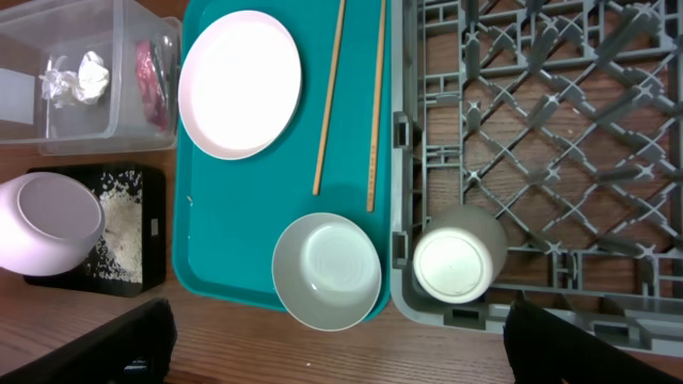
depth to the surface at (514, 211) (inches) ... 13
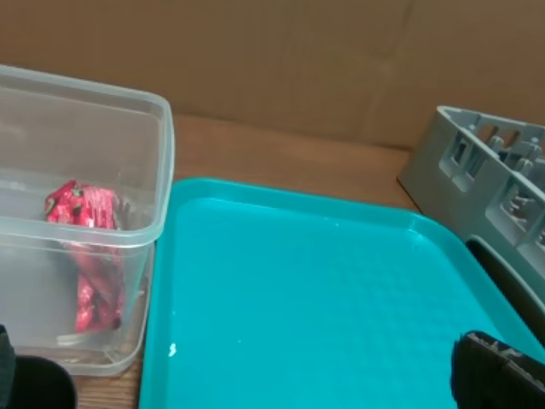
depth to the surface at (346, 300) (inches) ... 15
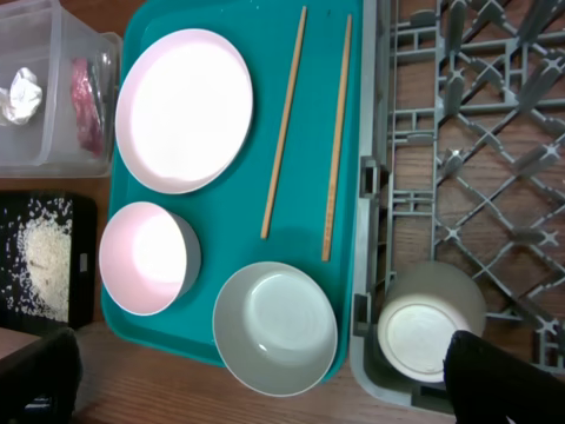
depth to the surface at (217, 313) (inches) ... 14
